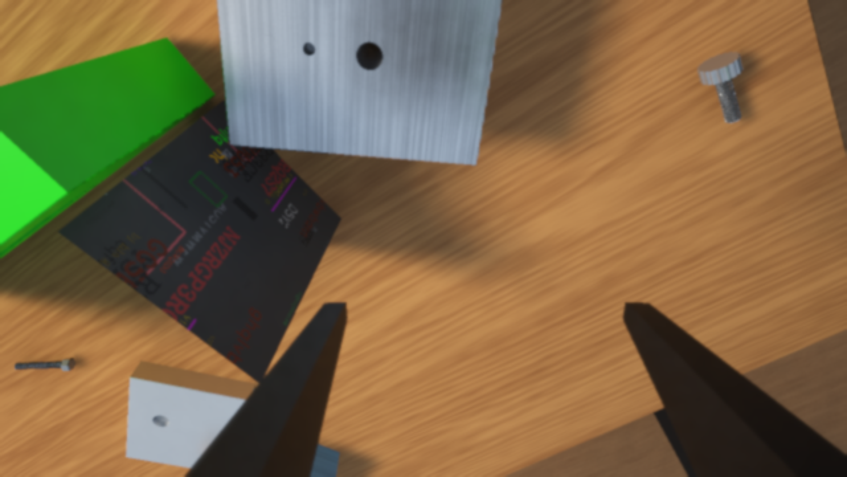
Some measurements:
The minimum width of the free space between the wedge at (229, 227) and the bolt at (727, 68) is 20.9 centimetres.
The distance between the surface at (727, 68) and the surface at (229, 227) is 25.1 centimetres.
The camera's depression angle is 61 degrees.
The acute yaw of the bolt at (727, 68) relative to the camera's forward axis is 27 degrees.
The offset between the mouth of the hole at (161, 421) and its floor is 0.4 centimetres.
